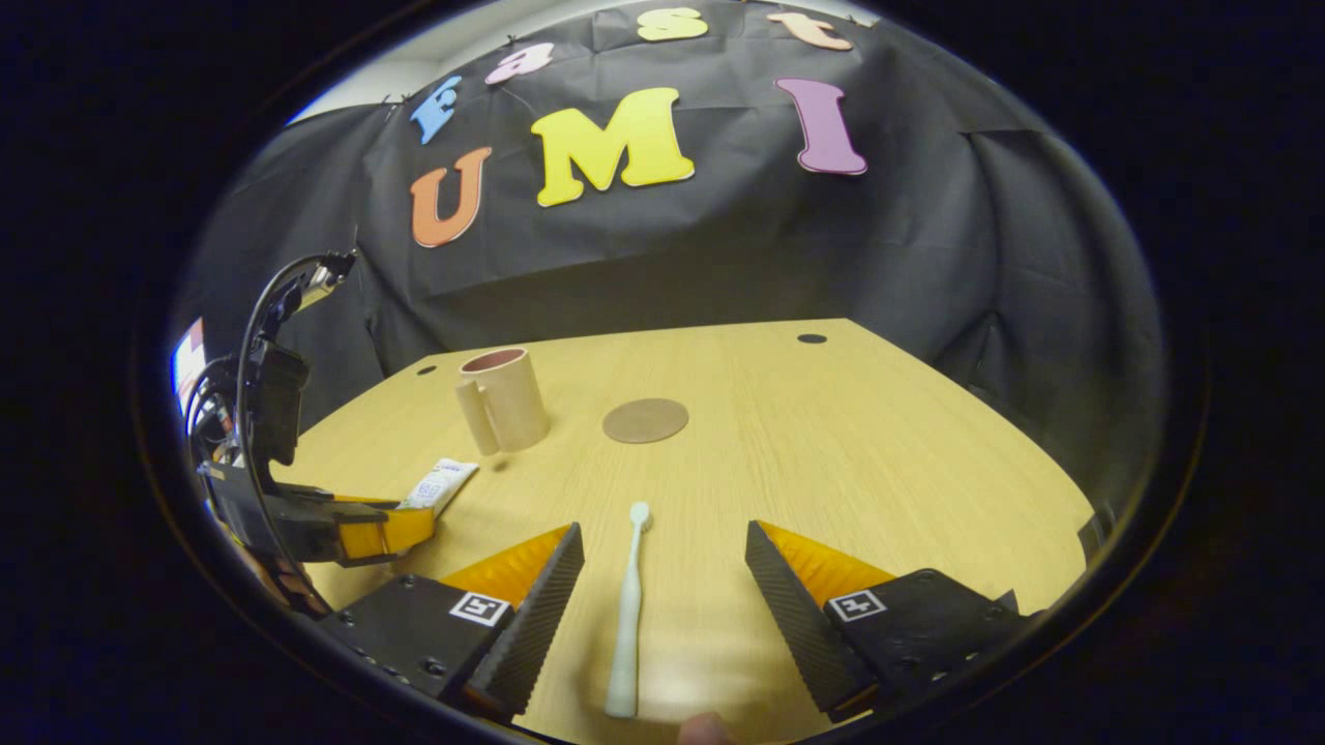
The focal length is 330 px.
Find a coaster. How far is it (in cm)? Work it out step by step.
Location: (646, 420)
Endpoints: (602, 426), (687, 414)
Size in the image = √((687 − 602)² + (426 − 414)²) = 86 px
True size ≈ 8.9 cm
Depth = focal length × true size ÷ size in the image = 330 × 8.9 ÷ 86 = 34.2 cm
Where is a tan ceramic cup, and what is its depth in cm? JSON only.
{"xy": [499, 396], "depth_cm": 28.6}
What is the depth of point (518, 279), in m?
0.668
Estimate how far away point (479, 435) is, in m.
0.259
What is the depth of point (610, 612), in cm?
13.9
